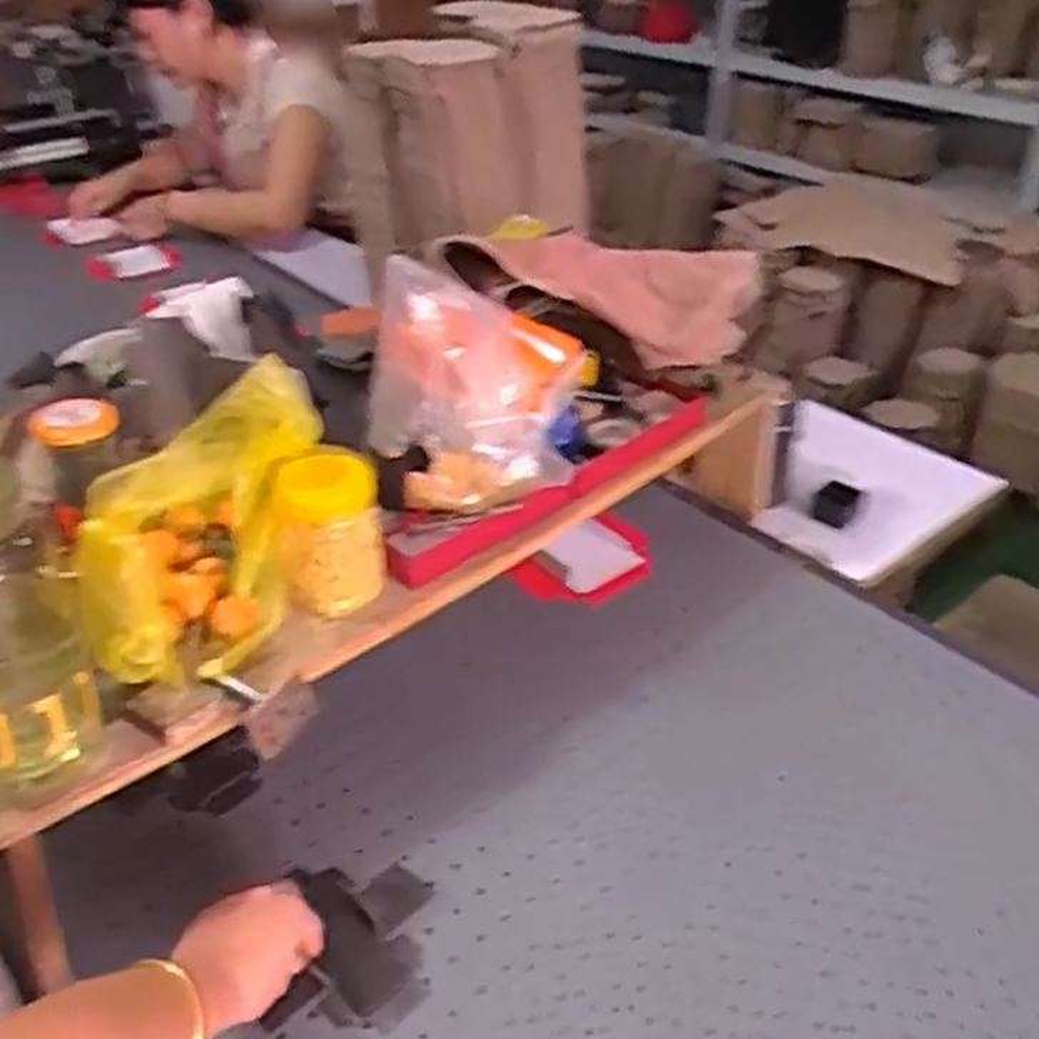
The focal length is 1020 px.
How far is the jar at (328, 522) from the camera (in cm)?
79.4
